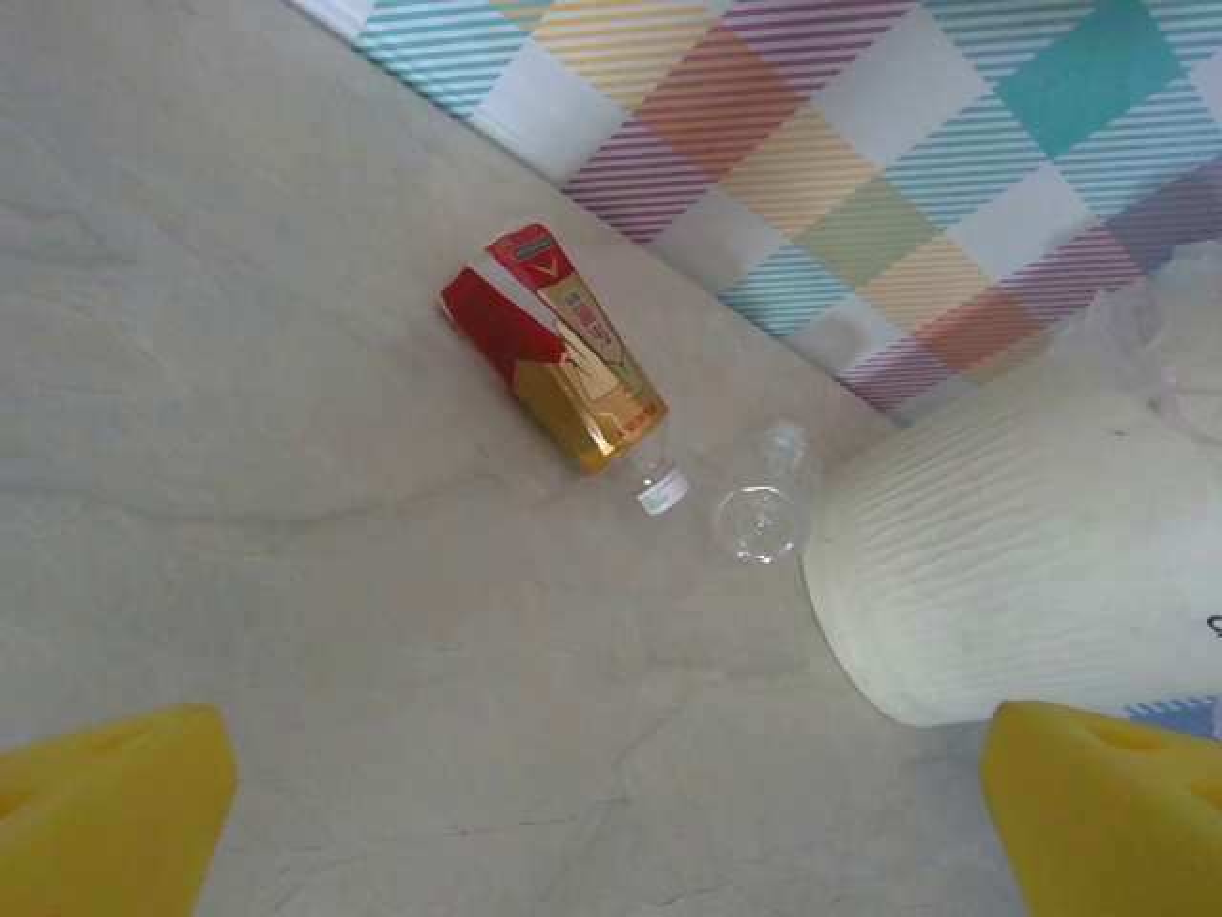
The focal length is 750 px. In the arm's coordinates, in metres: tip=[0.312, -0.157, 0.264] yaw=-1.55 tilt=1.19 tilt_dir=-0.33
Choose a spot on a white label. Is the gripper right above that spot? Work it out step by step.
White label: at (669, 491)
Going straight down, the gripper lands at: (120, 884)
Error right in the image: about 0.213 m
Error up in the image: about 0.211 m
Image right, in the arm's axes = (cos(yaw), sin(yaw)) = (cos(-1.55), sin(-1.55)) = (0.021, -1.000)
Image up, in the arm's axes = (-sin(yaw), cos(yaw)) = (1.000, 0.021)
Move = error right * image right + error up * image up = 0.213 * (0.021, -1.000) + 0.211 * (1.000, 0.021) = (0.215, -0.209) m
Target = tip + move = (0.312, -0.157) + (0.215, -0.209) = (0.527, -0.366) m
Distance to move = sqrt(0.215^2 + (-0.209)^2) = 0.300 m
Lined up (within 0.02 m)? 0.300 >= 0.02, so no
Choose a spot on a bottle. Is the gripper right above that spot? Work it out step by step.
Bottle: at (760, 524)
Going straight down, the gripper lands at: (120, 884)
Error right in the image: about 0.282 m
Error up in the image: about 0.209 m
Image right, in the arm's axes = (cos(yaw), sin(yaw)) = (cos(-1.55), sin(-1.55)) = (0.021, -1.000)
Image up, in the arm's axes = (-sin(yaw), cos(yaw)) = (1.000, 0.021)
Move = error right * image right + error up * image up = 0.282 * (0.021, -1.000) + 0.209 * (1.000, 0.021) = (0.215, -0.278) m
Target = tip + move = (0.312, -0.157) + (0.215, -0.278) = (0.527, -0.435) m
Distance to move = sqrt(0.215^2 + (-0.278)^2) = 0.351 m
Lined up (within 0.02 m)? 0.351 >= 0.02, so no
